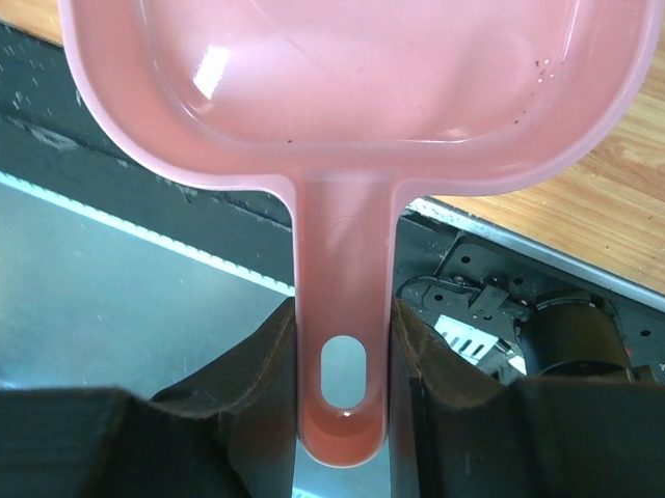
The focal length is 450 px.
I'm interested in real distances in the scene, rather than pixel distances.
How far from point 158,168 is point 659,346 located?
36.1 cm

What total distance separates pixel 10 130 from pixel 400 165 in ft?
1.092

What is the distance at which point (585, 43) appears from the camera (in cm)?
11.3

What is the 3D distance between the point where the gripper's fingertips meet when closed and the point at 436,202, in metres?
0.168

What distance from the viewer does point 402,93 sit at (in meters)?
0.126

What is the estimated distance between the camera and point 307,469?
0.556m

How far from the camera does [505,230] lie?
0.296 metres

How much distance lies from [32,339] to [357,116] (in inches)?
20.48

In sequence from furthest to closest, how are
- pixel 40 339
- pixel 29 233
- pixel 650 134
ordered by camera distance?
pixel 40 339 → pixel 29 233 → pixel 650 134

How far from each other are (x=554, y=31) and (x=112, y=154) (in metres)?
0.297

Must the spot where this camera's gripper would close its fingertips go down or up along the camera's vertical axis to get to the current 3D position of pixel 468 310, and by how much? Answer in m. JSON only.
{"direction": "down", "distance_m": 0.030}

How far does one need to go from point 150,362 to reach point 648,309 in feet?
1.490

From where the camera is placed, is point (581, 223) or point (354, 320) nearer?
point (354, 320)

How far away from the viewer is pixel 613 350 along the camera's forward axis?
262mm

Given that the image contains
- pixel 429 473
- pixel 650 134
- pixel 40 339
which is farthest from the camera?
pixel 40 339

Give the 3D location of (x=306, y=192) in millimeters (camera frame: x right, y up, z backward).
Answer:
(-7, 14, -113)

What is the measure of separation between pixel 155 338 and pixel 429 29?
41.2cm

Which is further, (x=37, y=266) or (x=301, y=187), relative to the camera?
(x=37, y=266)

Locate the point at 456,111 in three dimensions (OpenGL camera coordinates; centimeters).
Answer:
(3.6, 3.9, -12.6)

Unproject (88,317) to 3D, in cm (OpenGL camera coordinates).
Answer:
(-24.4, -6.9, -44.9)

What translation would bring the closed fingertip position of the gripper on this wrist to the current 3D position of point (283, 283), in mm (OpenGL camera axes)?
(-37, -11, -214)

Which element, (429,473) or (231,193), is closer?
(429,473)

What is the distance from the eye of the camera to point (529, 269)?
30.3 cm

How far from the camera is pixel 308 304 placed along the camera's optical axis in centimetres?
12.0

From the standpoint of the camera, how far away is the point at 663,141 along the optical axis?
240 millimetres

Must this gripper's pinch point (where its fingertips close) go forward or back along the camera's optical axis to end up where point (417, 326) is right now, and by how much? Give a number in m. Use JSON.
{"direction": "back", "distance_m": 0.042}

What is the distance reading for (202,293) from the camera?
39.1cm
